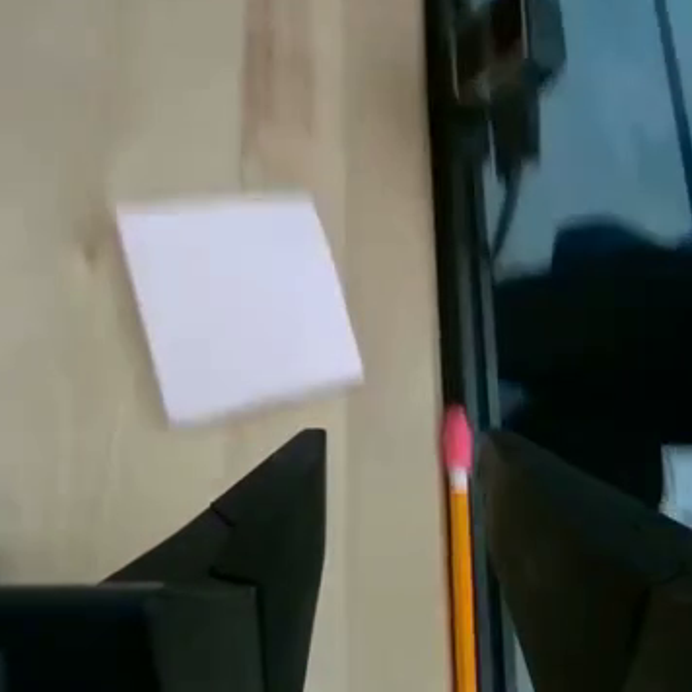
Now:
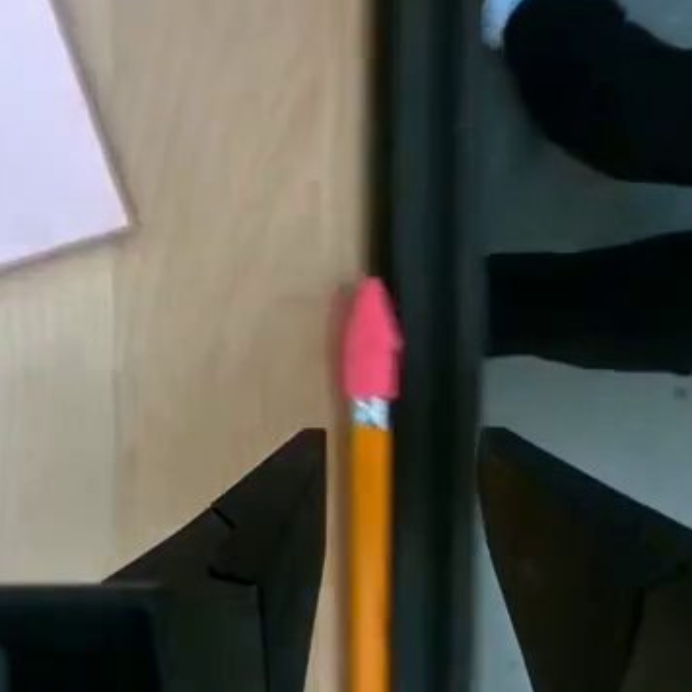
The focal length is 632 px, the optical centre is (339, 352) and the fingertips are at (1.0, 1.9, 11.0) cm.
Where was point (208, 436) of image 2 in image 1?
[388, 504]
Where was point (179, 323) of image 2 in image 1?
[374, 441]
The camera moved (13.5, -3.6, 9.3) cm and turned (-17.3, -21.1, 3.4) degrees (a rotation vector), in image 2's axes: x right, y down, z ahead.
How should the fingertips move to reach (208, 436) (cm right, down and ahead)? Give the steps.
Match in image 1: (388, 504)
Lens distortion: small
With the camera's turn undone = (388, 504) rotated by (17.3, 21.1, -3.4) degrees = (642, 303)
Disparity in x = 642 - 208 = 434 px
Pixels from centre = 642 - 339 = 303 px
Depth = (focal length * move right - pixels from centre * move ahead) / disparity = (632 * 13.5 - 303 * 9.3) / 434 = (8532 - 2817.9) / 434 = 5714.1 / 434 = 13.2 cm
Right of the camera = (x - centre x) * depth / focal length = (208 - 339) * 13.2 / 632 = -2.7 cm
Down from the camera = (y - centre y) * depth / focal length = (436 - 352) * 13.2 / 632 = 1.8 cm
Offset = (right, down, depth) - fingertips = (-2.7, 1.8, 13.2) - (1.0, 1.9, 11.0) = (-3.7, -0.1, 2.2) cm
Between the fingers? no
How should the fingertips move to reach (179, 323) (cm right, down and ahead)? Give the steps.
Match in image 1: (374, 441)
Lens distortion: small
With the camera's turn undone = (374, 441) rotated by (17.3, 21.1, -3.4) degrees = (626, 236)
Disparity in x = 626 - 179 = 447 px
Pixels from centre = 626 - 339 = 287 px
Depth = (focal length * move right - pixels from centre * move ahead) / disparity = (632 * 13.5 - 287 * 9.3) / 447 = (8532 - 2669.1) / 447 = 5862.9 / 447 = 13.1 cm
Right of the camera = (x - centre x) * depth / focal length = (179 - 339) * 13.1 / 632 = -3.3 cm
Down from the camera = (y - centre y) * depth / focal length = (323 - 352) * 13.1 / 632 = -0.6 cm
Offset = (right, down, depth) - fingertips = (-3.3, -0.6, 13.1) - (1.0, 1.9, 11.0) = (-4.3, -2.5, 2.1) cm
Between the fingers? no
